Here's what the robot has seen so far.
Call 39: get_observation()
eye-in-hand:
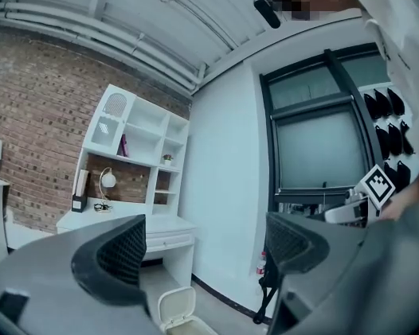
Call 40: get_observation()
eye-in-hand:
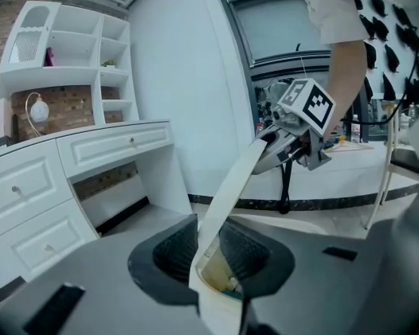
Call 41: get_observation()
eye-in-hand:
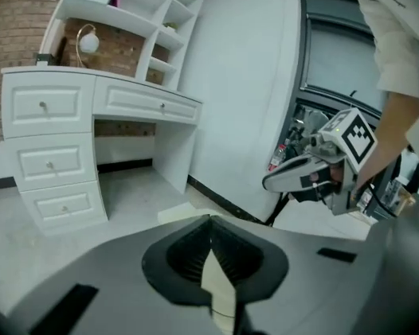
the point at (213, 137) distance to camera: 94.0 cm
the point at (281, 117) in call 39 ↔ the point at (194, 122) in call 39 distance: 116.4 cm
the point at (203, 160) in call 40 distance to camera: 92.5 cm
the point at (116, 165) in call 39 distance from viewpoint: 112.4 cm
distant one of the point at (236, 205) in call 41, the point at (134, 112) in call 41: the point at (236, 205) in call 41
